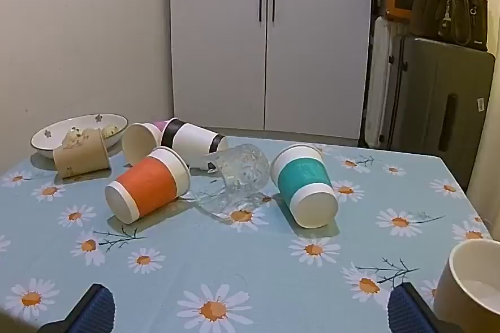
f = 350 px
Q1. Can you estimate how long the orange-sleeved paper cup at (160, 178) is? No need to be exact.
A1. 11 cm

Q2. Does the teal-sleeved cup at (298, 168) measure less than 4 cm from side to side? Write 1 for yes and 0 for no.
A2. 0

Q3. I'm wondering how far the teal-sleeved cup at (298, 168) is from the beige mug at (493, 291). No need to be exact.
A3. 26 cm

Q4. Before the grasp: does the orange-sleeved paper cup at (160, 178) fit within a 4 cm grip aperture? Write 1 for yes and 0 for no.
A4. 0

